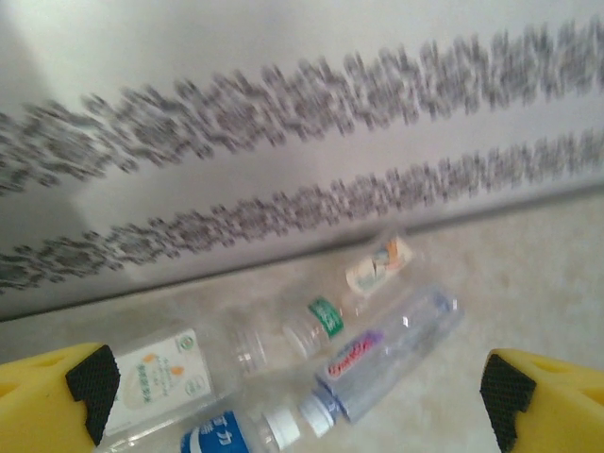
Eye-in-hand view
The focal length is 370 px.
Question: Asked which side of the flat bottle near [165, 374] the orange-label bottle near [382, 264] is on, which answer would be a lie, left or right?
Answer: left

Question: Which way should I push the orange-label bottle near [382, 264] to get it closer to the flat bottle near [165, 374]: left or right, from the camera's view?
Answer: left

Question: If your eyes travel down the frame, which of the orange-label bottle near [382, 264] or the flat bottle near [165, 374] is the final one they meet?
Answer: the flat bottle

